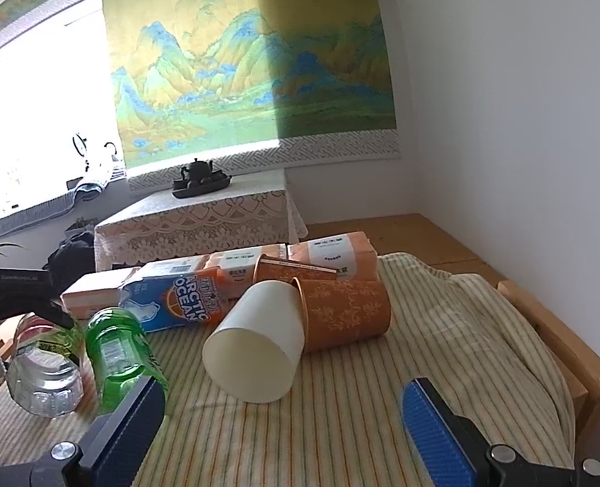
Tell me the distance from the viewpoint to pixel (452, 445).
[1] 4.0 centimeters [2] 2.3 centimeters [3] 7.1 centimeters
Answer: 3
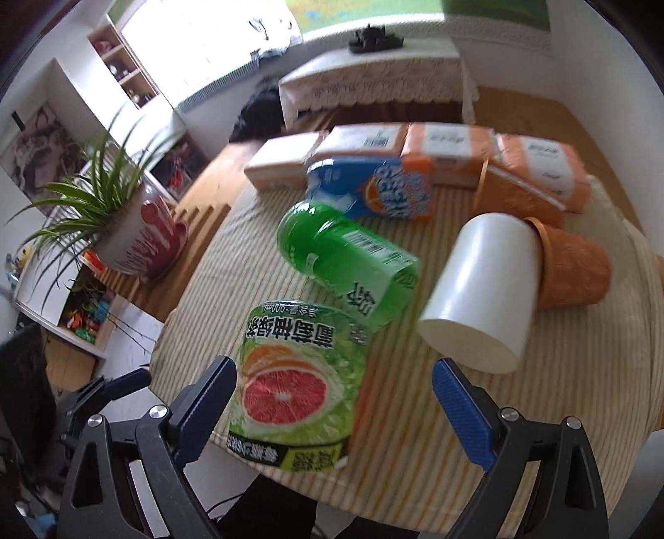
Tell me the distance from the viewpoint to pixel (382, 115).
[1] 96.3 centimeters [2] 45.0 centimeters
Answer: 1
